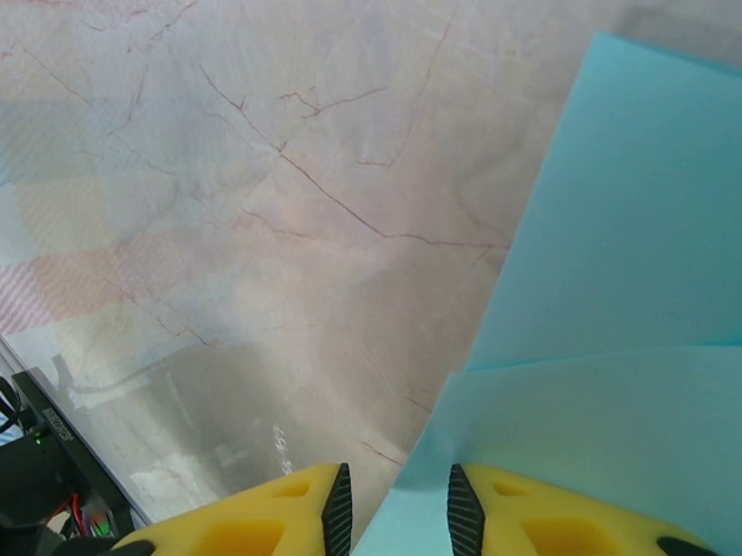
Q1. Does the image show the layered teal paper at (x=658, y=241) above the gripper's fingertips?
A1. Yep

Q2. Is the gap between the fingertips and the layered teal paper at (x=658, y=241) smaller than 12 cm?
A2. Yep

